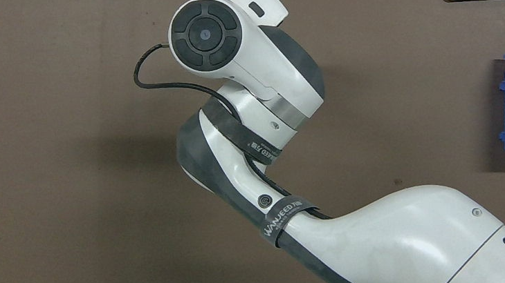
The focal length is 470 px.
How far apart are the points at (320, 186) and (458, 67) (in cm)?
32.6
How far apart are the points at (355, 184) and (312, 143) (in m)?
0.106
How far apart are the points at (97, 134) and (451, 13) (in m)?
0.672
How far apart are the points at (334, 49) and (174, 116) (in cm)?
31.0
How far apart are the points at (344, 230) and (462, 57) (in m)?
0.525
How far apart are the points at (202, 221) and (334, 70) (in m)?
0.354
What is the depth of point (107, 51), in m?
0.848
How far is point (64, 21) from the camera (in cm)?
85.0
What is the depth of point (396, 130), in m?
0.845
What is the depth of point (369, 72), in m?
0.855
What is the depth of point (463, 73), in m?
0.851
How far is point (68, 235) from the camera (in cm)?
81.5
